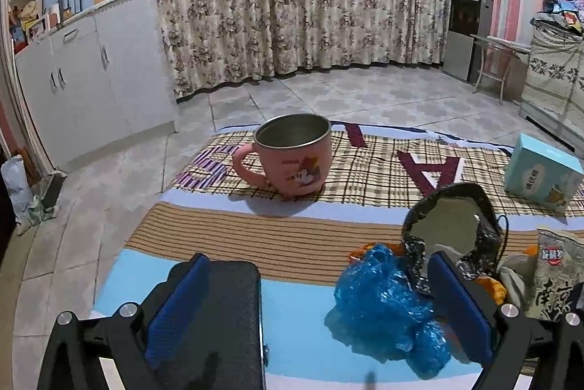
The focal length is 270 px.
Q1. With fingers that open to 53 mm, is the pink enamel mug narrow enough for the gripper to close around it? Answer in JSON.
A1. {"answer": false}

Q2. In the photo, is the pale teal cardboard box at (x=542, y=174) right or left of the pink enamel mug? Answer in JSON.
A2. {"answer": "right"}

